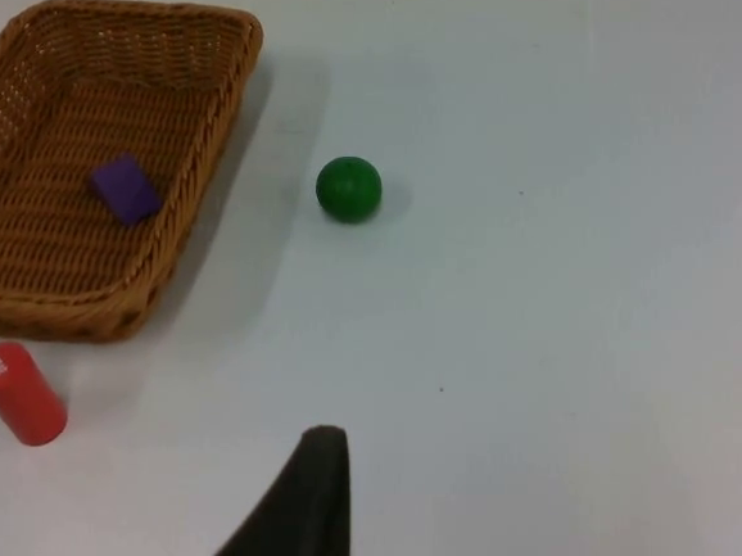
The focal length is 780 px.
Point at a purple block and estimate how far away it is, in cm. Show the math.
Position in the image: (120, 180)
Opposite edges: (106, 163), (143, 217)
Apparent size = √((143 - 106)² + (217 - 163)²) = 65 px
Actual size ≈ 4.2 cm
Depth = focal length · actual size / apparent size = 780 · 4.2 / 65 = 50.4 cm
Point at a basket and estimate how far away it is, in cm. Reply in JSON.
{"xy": [85, 81], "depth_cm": 64.5}
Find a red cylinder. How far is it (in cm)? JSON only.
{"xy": [8, 379], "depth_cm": 39.4}
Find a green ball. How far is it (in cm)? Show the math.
Position in the image: (348, 186)
Opposite edges: (316, 190), (381, 190)
Apparent size = 381 - 316 = 65 px
Actual size ≈ 4.4 cm
Depth = focal length · actual size / apparent size = 780 · 4.4 / 65 = 52.8 cm
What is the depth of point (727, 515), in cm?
39.2
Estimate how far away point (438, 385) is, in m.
0.45
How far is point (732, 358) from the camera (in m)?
0.45
